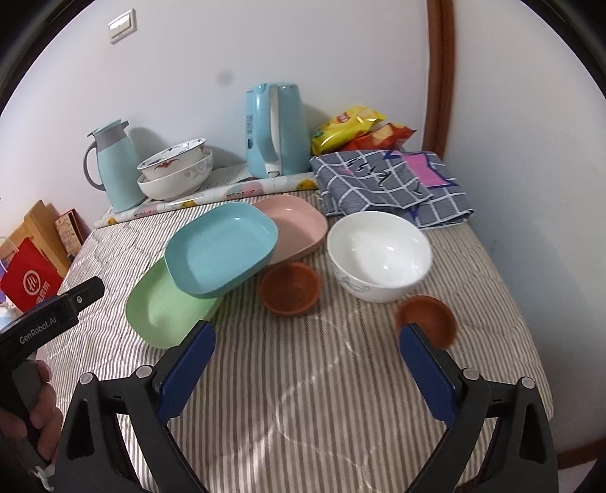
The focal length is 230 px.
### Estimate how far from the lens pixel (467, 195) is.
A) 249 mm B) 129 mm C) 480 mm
C

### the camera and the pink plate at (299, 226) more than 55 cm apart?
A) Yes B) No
B

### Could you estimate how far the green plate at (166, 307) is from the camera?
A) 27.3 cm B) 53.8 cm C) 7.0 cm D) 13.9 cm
A

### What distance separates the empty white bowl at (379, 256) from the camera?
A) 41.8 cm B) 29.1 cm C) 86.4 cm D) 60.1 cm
B

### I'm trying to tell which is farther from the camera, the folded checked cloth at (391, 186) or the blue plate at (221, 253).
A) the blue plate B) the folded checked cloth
B

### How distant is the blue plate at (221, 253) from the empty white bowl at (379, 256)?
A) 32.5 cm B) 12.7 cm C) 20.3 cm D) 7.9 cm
C

